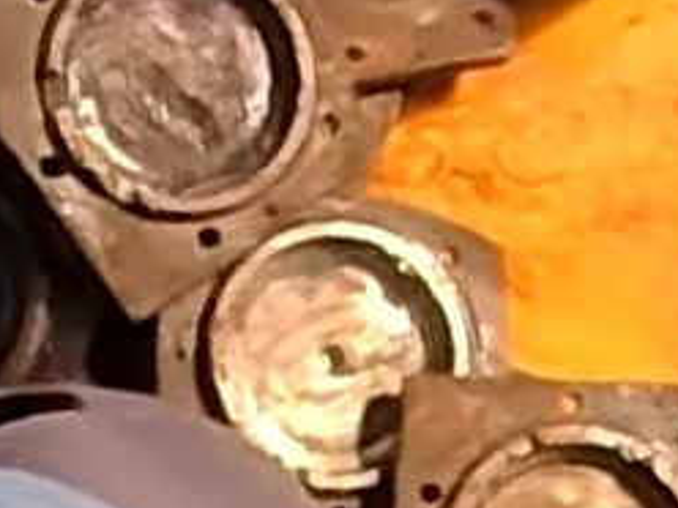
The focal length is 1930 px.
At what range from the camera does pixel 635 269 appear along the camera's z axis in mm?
947

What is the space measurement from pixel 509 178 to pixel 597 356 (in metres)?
0.107

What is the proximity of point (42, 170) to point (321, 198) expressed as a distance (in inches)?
5.05

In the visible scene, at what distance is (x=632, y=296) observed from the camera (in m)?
0.943

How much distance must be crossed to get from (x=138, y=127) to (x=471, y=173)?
20.7cm

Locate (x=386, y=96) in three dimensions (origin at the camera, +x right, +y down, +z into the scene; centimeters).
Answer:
(2.4, -7.9, 98.1)

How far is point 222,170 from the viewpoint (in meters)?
0.866

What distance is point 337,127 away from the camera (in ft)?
2.920

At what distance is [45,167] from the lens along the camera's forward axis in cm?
84.5

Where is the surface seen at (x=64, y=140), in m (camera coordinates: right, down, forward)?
(-0.121, -0.050, 0.847)

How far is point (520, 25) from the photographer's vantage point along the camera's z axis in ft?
3.354

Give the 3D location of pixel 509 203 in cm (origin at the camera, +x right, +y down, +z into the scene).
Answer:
(8.4, -2.5, 96.9)

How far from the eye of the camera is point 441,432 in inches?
33.53

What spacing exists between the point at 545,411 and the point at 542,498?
0.130 ft

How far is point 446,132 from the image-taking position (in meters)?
1.004

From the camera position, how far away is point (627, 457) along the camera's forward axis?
0.861 meters
